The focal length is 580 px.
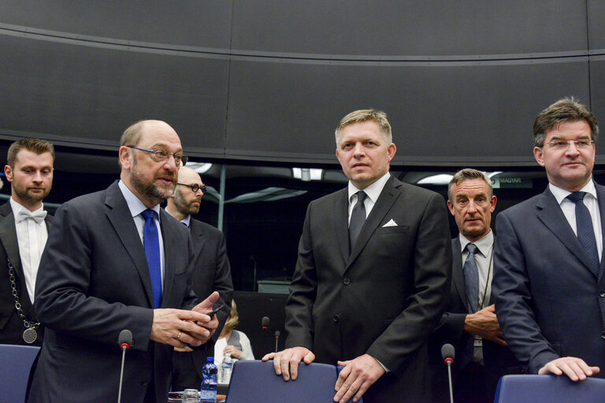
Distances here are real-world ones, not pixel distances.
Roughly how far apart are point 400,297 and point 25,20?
447cm

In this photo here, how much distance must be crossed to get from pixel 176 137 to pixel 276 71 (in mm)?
3291

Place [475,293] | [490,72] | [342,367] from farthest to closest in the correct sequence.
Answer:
[490,72] → [475,293] → [342,367]

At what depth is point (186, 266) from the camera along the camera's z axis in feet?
6.98

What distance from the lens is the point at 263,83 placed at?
5293 mm

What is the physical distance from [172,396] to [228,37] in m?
3.52

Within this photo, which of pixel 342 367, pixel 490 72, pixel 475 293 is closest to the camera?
pixel 342 367

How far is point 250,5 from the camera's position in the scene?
546 centimetres

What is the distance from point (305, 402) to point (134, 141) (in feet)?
3.59

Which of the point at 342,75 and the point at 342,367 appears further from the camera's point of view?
the point at 342,75

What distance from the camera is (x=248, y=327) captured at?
4906mm

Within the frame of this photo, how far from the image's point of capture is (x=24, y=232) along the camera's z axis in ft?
9.81

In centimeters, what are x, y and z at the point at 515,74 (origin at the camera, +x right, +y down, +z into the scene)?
(189, -113, 513)

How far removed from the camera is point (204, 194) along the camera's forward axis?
5098 mm

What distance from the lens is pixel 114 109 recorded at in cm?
507

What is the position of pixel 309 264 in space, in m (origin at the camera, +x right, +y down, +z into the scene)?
(0.03, 0.25, 2.31)

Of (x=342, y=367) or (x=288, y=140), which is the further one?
(x=288, y=140)

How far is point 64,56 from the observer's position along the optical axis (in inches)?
199

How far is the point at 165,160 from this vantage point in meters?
2.11

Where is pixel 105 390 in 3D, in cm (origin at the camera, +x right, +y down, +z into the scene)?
(-61, 58, 179)

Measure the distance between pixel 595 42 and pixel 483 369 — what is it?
362 cm

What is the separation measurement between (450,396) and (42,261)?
134 centimetres
